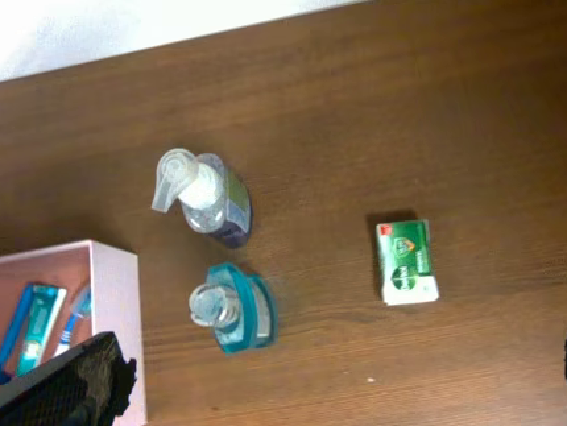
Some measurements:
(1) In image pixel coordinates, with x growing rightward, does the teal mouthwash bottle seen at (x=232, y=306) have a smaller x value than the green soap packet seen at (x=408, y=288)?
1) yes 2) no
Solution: 1
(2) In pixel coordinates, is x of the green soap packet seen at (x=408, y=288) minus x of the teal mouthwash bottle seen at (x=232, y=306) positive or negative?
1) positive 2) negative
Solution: 1
